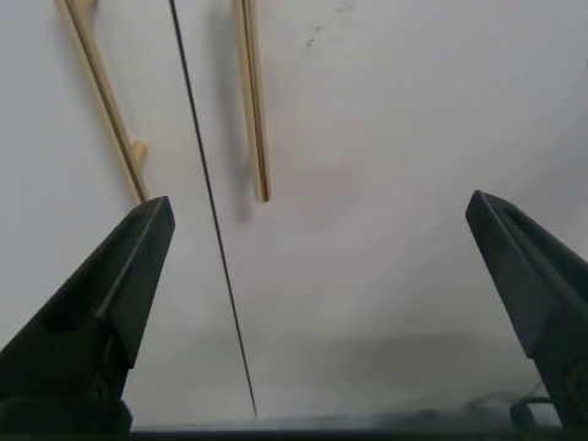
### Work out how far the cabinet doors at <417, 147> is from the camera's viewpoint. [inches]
~9.9in

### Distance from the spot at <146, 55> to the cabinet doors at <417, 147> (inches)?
~6.5in

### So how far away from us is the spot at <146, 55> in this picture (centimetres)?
~19.8cm

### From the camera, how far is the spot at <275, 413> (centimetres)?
~57.2cm

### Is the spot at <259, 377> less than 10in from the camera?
No

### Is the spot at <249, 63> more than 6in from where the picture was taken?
Yes

